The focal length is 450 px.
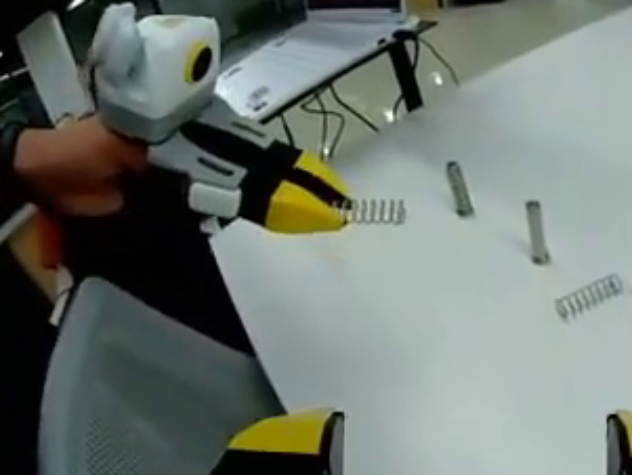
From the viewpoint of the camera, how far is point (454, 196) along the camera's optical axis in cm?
41.2

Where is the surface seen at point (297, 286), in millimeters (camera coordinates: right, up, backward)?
(-20, -49, -452)

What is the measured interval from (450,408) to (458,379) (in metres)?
0.024

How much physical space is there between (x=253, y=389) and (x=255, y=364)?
0.033m

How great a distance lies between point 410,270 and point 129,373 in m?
0.257

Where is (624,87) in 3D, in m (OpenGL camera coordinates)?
(0.417, 0.217, -0.484)

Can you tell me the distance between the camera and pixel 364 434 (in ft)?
0.955

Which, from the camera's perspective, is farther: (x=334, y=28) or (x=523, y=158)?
(x=334, y=28)

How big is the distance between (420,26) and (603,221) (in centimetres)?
37.3

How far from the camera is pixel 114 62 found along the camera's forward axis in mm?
224

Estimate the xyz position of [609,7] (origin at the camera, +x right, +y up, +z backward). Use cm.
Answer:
(253.4, 218.7, -302.3)

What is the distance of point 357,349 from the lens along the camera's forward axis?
1.158 ft

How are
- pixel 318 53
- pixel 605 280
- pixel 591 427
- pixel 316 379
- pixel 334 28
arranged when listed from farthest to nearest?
1. pixel 334 28
2. pixel 318 53
3. pixel 316 379
4. pixel 605 280
5. pixel 591 427

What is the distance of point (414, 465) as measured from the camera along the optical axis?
256 millimetres

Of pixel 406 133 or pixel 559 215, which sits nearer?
pixel 559 215

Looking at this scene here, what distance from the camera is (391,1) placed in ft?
1.735

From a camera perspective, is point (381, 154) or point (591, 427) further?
point (381, 154)

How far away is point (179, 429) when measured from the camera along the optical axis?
28.8 cm

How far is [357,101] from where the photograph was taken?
305.6 cm

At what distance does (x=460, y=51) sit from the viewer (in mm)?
3184

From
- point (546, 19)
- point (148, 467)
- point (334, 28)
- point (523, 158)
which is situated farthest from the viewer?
point (546, 19)

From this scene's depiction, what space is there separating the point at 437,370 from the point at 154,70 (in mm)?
271

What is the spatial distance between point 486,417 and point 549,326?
0.276ft
